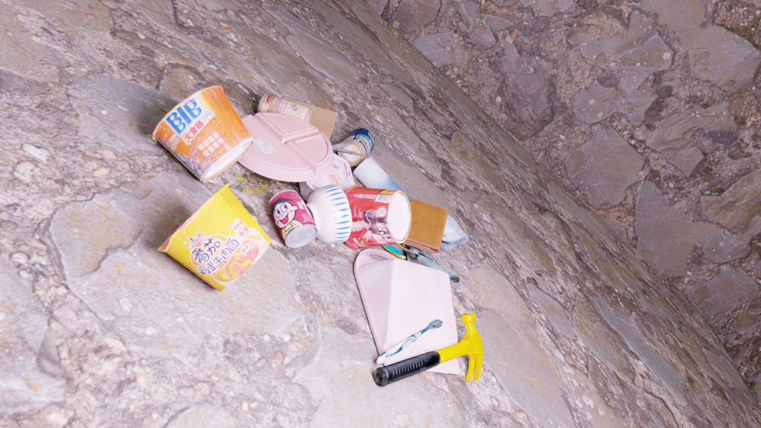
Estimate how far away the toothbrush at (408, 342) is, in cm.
99.1
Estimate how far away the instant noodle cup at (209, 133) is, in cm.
96.2
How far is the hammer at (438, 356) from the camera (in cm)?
101.0
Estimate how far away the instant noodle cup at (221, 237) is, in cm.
80.7
